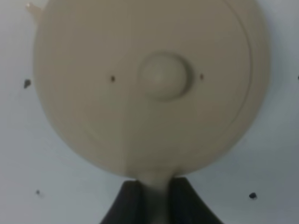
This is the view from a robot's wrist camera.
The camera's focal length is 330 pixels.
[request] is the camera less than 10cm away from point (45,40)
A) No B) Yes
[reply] A
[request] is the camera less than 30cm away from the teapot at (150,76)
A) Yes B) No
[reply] A
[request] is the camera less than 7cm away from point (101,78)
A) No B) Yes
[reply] A
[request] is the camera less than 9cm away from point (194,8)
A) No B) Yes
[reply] A
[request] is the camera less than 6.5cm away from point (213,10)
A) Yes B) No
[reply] B
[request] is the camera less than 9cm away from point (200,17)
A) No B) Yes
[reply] A
